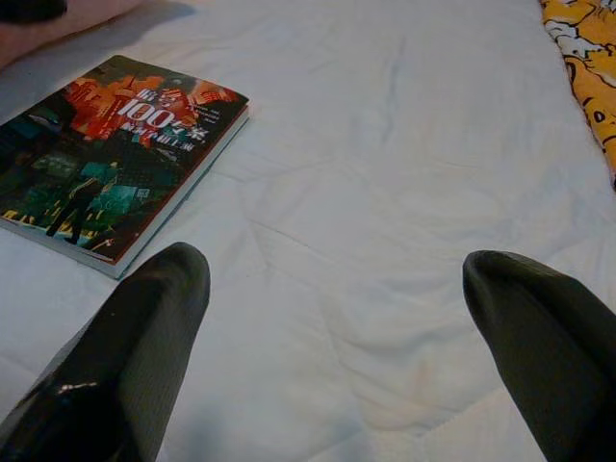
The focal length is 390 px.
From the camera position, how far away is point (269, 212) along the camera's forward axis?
30.6 cm

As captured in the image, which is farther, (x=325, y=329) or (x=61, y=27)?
(x=61, y=27)

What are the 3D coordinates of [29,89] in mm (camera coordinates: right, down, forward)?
(-231, -117, 325)

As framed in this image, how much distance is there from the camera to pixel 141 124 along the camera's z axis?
32.2 centimetres

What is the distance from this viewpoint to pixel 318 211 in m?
0.317

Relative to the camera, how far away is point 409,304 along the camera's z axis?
278 mm

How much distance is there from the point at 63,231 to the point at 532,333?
263 mm

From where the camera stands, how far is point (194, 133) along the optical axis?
32.7 centimetres

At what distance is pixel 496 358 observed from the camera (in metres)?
0.092

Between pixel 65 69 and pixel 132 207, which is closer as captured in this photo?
pixel 132 207

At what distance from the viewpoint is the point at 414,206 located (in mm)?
346

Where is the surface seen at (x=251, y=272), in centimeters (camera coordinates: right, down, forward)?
(-3.8, 3.0, 26.9)

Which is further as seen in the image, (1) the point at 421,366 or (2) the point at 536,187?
(2) the point at 536,187

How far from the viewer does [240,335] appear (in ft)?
0.790

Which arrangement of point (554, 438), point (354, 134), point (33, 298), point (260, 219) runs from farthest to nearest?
point (354, 134) → point (260, 219) → point (33, 298) → point (554, 438)

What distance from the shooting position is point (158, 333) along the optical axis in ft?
0.230

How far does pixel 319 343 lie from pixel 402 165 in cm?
20.9

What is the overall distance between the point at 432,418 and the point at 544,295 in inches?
7.56

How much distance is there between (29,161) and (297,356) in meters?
0.232

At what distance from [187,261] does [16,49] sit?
35.8 centimetres

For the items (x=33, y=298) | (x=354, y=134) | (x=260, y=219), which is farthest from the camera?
(x=354, y=134)

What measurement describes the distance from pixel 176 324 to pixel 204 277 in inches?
0.94

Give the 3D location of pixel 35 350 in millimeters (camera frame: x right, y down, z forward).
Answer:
(-150, 67, 217)
